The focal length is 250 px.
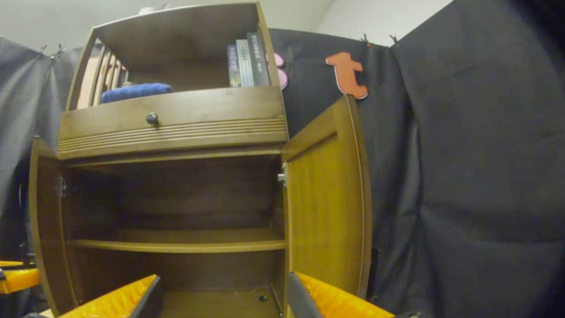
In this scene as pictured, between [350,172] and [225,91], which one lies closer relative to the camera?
[350,172]

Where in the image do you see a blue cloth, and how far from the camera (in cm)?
[137,92], 48.8 cm

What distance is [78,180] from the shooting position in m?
0.468

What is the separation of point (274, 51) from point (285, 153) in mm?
796

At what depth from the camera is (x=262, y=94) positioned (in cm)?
52.3

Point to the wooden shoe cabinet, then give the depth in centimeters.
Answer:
[174,128], 46.3 centimeters

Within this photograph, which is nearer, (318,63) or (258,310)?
(258,310)

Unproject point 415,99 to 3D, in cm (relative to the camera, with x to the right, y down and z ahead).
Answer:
(69.1, -34.0, 104.6)

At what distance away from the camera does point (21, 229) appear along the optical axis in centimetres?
51.3

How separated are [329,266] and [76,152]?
574mm

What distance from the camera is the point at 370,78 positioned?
3.624 feet

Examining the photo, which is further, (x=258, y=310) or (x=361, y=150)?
(x=258, y=310)

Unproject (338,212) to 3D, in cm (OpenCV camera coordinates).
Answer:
(6.6, 6.7, 26.3)

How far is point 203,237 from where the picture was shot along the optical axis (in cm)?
58.4

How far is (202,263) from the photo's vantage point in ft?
2.685

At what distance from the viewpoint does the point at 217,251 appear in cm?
46.5

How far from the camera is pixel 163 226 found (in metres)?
0.789

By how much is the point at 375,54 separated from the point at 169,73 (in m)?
1.069

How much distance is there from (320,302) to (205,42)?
98.5 centimetres
